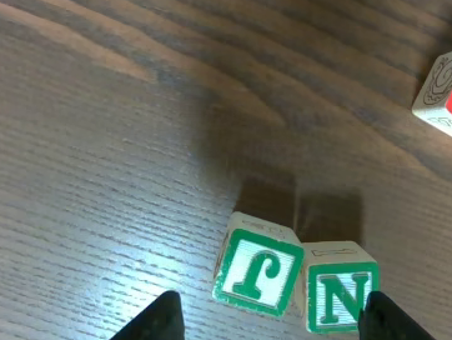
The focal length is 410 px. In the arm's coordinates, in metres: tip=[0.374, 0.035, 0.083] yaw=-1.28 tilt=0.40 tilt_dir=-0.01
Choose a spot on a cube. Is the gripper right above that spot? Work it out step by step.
Cube: at (259, 264)
Spot straight below the gripper: (246, 248)
Gap right in the image: about 0.004 m
Gap up in the image: about -0.007 m
Image right, in the arm's axes = (cos(yaw), sin(yaw)) = (cos(-1.28), sin(-1.28)) = (0.287, -0.958)
Image up, in the arm's axes = (-sin(yaw), cos(yaw)) = (0.958, 0.287)
Move = gap right * image right + gap up * image up = 0.004 * (0.287, -0.958) + (-0.007) * (0.958, 0.287) = (-0.006, -0.006) m
Target = tip + move = (0.374, 0.035) + (-0.006, -0.006) = (0.368, 0.029) m
Length of the move = sqrt((-0.006)^2 + (-0.006)^2) = 0.008 m
Lined up (within 0.02 m)? 0.008 < 0.02, so yes
